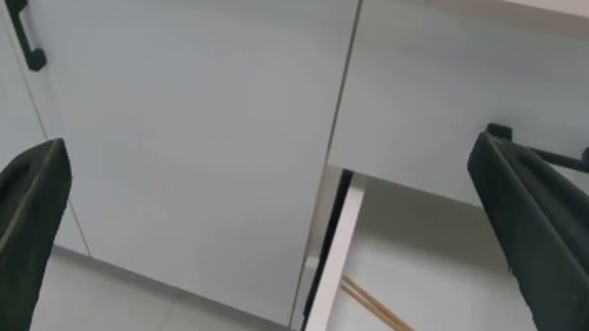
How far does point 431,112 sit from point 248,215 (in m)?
0.302

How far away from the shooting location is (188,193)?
732 millimetres

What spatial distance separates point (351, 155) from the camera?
23.60 inches

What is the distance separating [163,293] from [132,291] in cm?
6.3

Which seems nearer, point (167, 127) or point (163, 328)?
point (167, 127)

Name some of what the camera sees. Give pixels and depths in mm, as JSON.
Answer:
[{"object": "pulled-out drawer", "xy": [460, 248], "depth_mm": 777}]

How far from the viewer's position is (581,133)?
1.656 ft

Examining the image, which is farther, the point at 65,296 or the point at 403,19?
the point at 65,296

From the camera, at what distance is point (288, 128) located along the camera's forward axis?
0.595 m

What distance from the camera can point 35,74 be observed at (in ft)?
2.076

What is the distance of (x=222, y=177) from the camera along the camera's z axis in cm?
68.6

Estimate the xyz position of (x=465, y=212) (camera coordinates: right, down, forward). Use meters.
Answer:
(0.242, 0.068, 0.813)

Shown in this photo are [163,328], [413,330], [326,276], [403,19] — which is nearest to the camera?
[403,19]

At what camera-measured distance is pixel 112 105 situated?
0.640 m

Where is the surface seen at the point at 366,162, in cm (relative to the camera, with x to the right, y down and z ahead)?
(7.5, -0.3, 60.2)

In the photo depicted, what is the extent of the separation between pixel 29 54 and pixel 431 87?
43.2 cm

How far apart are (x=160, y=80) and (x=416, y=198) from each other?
1.386 feet

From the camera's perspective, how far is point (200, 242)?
2.674ft
